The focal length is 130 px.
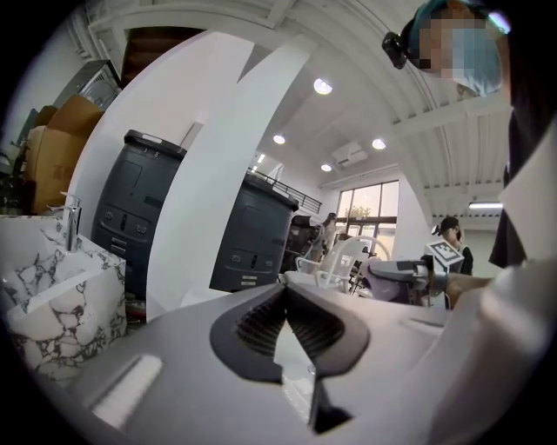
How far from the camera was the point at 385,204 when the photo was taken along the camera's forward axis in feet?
15.159

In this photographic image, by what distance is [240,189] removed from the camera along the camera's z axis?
0.704 metres

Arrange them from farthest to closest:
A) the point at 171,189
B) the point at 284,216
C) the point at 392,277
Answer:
the point at 284,216
the point at 171,189
the point at 392,277

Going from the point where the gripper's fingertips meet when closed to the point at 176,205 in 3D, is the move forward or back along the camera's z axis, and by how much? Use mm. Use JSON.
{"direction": "forward", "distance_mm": 222}

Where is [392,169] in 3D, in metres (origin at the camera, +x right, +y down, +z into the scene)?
(4.602, -2.127, 4.138)

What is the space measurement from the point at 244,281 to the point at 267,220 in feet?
1.310

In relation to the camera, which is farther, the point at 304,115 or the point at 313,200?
the point at 313,200

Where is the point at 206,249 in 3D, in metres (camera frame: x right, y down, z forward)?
(-0.228, 0.088, 0.372)

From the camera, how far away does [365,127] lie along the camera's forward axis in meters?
3.637

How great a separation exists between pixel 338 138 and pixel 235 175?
589.9 cm

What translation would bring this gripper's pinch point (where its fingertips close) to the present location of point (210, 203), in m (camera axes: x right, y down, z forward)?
(-0.225, -0.107, 0.266)

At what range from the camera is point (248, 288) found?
2.448 ft

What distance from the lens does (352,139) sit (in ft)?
14.338

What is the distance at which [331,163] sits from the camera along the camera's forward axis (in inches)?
241.72

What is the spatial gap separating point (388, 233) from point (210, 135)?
6.027 meters

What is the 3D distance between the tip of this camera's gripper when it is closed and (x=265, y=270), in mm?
773

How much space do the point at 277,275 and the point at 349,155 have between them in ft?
19.184

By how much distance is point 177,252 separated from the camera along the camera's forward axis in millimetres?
334

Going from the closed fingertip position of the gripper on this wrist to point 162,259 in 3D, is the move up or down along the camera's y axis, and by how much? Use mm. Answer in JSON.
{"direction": "down", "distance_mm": 64}

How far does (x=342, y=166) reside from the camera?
19.667ft

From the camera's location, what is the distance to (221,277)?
65.3cm

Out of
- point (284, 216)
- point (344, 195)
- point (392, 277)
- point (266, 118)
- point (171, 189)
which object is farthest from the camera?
point (344, 195)

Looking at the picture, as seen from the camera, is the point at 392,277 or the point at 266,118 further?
the point at 266,118

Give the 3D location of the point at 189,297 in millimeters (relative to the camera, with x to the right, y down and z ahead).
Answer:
(-248, 211, 285)

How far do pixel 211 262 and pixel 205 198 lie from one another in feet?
0.660

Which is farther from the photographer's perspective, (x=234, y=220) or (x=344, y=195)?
(x=344, y=195)

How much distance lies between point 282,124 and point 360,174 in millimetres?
4121
